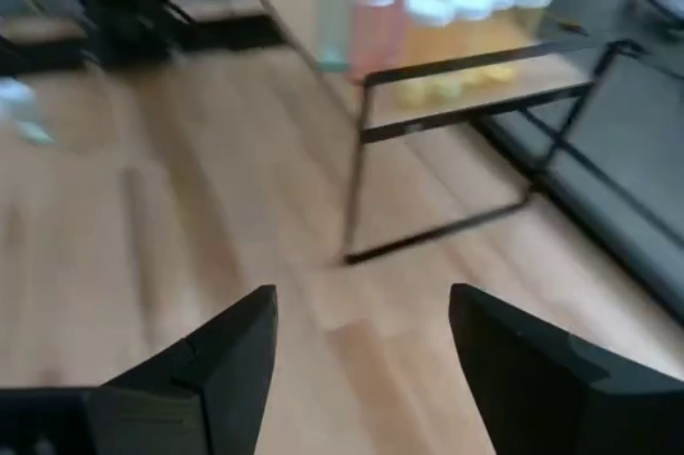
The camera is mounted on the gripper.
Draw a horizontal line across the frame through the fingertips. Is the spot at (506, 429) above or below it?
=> below
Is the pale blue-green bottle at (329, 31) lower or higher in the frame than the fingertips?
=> higher
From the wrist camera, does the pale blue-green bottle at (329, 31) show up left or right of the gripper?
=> left
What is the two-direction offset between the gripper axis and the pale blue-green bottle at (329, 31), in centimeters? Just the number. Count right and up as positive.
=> (-1, 8)
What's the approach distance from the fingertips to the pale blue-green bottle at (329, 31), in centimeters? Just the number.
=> 22
